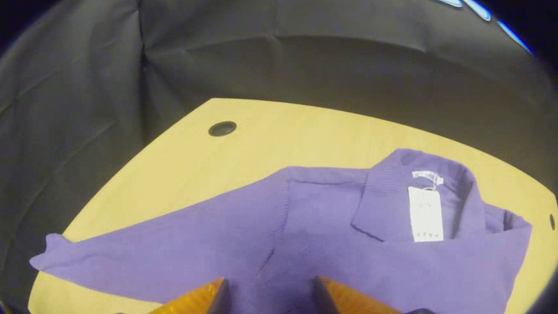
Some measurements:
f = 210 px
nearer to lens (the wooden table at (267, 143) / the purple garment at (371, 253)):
purple garment
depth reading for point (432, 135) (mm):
349
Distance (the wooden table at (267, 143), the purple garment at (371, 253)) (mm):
238
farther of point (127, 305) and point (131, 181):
point (131, 181)
